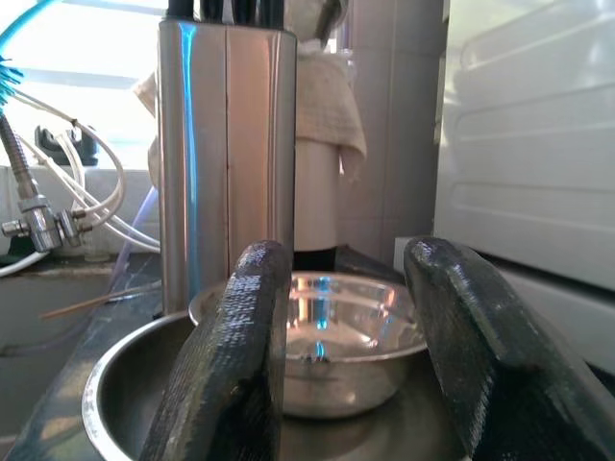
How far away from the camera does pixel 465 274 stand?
0.237 feet

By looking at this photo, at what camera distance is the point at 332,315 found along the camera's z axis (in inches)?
10.10

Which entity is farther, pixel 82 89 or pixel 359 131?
pixel 82 89

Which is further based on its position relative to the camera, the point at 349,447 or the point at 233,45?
the point at 233,45

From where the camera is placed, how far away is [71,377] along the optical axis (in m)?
0.232

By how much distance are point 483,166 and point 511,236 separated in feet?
0.293

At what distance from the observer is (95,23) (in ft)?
1.737

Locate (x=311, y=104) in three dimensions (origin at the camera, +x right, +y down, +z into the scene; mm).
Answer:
(6, -149, 461)

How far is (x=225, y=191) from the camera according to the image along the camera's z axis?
11.48 inches

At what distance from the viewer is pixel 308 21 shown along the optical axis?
1.487ft

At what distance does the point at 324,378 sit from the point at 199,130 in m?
0.201

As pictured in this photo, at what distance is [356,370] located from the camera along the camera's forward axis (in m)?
0.174

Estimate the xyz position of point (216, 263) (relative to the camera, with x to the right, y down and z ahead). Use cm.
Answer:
(-7.1, 3.0, 29.8)

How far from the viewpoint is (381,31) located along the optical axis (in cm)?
61.0

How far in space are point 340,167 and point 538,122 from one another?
22.3 cm

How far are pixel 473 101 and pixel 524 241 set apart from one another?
180 millimetres

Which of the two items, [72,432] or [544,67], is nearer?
[72,432]
